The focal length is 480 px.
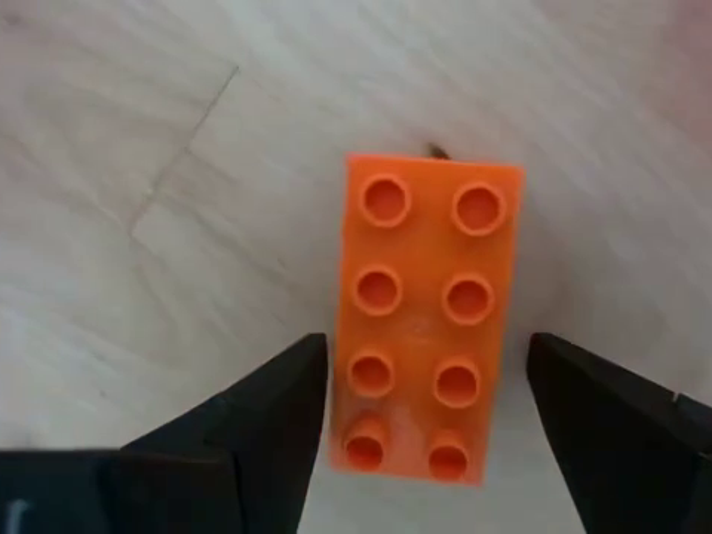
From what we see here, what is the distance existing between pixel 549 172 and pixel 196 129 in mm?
71

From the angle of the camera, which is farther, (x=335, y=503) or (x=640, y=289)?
(x=335, y=503)

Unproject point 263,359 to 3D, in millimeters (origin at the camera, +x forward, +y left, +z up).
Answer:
(107, 20, -21)

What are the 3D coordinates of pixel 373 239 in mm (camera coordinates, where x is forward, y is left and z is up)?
(82, -3, 5)

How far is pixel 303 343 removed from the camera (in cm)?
9.8

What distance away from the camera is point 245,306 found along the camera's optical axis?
105 mm

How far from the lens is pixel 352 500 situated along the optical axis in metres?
0.111

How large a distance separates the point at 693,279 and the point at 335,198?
0.237ft

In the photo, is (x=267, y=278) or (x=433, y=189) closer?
(x=433, y=189)

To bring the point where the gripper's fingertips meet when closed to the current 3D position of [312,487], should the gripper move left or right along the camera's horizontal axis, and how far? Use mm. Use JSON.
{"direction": "left", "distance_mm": 27}

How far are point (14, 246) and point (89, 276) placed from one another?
1.9 centimetres

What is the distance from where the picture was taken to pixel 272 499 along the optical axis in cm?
7.0

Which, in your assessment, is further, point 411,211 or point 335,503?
point 335,503

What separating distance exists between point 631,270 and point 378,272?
0.168 feet

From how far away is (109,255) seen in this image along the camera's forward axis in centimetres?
10.7

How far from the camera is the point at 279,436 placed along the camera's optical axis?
7.2 cm

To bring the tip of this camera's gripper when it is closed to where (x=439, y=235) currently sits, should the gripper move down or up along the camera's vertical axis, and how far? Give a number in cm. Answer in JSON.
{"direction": "up", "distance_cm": 2.4}

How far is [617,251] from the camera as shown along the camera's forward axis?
9.1cm

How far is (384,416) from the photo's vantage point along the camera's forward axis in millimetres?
87

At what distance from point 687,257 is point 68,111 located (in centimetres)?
12.8

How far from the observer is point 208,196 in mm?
101

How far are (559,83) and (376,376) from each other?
0.063m

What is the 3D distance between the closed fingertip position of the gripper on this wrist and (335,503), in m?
0.043

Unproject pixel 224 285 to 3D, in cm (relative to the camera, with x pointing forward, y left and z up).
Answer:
(10.5, 2.8, -0.4)

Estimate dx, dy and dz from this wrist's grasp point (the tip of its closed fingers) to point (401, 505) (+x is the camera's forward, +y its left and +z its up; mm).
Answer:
(2, 6, -36)
